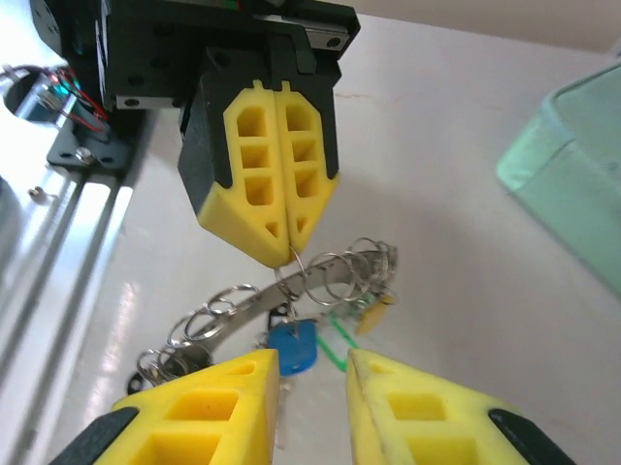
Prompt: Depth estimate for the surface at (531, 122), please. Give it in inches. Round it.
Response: 15 inches

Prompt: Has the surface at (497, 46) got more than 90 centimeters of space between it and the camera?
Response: no

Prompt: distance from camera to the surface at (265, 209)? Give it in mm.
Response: 133 millimeters

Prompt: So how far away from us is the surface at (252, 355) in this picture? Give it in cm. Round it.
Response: 9 centimeters

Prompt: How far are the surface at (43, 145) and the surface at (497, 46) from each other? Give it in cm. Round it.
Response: 62 centimeters

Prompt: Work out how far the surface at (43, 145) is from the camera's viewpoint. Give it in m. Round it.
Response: 0.35 meters

